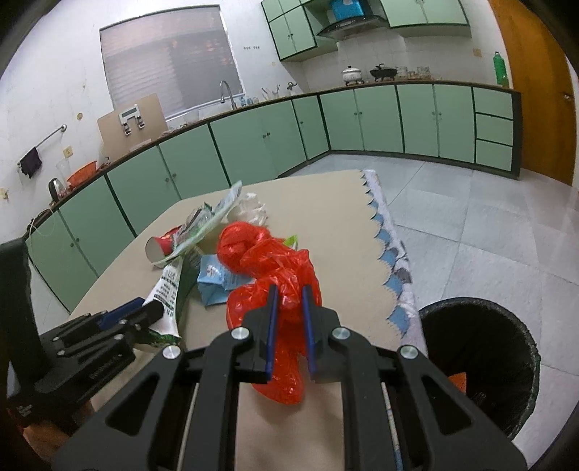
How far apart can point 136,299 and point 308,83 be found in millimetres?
3294

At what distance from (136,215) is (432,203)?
6.485ft

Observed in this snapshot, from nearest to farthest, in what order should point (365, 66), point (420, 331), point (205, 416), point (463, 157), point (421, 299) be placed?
point (205, 416) < point (420, 331) < point (421, 299) < point (463, 157) < point (365, 66)

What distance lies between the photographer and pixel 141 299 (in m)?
0.177

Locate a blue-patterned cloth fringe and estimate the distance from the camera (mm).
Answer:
(391,253), 209 mm

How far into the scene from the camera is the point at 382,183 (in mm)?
1523

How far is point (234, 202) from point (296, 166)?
80.53 inches

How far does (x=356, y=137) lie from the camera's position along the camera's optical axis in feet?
6.945

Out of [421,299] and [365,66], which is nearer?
[421,299]

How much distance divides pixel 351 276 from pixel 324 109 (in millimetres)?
2479

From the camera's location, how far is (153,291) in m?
0.179

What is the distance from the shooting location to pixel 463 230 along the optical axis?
2.896 ft

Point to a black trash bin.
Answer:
(481, 366)

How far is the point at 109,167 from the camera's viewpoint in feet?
3.479

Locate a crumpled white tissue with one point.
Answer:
(253, 210)

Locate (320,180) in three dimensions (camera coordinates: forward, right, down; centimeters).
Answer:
(42.7, 5.8, -11.2)

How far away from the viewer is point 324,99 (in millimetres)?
2095

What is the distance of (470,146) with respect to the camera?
4.236ft

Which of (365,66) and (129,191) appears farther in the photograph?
(365,66)

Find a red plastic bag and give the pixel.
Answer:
(280, 319)

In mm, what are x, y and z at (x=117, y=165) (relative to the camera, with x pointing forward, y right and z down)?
(1099, -1172, -484)
